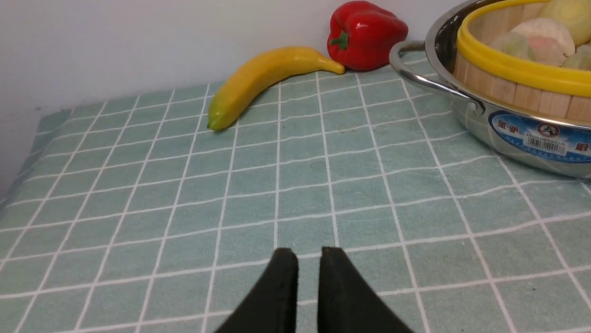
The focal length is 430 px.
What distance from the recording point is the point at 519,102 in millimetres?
290

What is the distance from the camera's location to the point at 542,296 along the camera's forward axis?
0.856 ft

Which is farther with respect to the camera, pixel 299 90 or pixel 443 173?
pixel 299 90

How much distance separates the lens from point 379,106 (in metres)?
0.453

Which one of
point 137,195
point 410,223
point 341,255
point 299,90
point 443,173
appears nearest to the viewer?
point 341,255

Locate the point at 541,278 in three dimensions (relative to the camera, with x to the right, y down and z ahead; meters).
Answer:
(0.155, 0.071, 0.270)

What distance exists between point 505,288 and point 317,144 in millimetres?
209

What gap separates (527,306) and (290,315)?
22.8cm

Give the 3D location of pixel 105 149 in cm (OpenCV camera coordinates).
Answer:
(-20.7, -1.9, 47.4)

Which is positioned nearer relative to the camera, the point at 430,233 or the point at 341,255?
the point at 341,255

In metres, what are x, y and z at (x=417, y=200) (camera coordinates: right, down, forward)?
(0.097, 0.027, 0.340)

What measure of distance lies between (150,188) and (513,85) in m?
0.316

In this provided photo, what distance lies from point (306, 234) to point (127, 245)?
14.7 cm

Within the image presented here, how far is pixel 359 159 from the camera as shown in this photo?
0.391 meters

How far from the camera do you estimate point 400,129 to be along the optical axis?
41.5 centimetres

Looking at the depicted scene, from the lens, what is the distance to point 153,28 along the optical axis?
517 mm

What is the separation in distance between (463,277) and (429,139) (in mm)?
152

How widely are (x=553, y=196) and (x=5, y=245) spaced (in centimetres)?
45.0

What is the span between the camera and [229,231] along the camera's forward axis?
1.136 ft

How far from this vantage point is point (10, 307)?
0.320 m

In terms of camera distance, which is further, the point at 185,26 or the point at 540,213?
the point at 185,26

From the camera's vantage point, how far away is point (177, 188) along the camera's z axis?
40.2 centimetres

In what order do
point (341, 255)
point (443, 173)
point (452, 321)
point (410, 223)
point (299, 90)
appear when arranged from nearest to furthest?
point (341, 255) → point (452, 321) → point (410, 223) → point (443, 173) → point (299, 90)
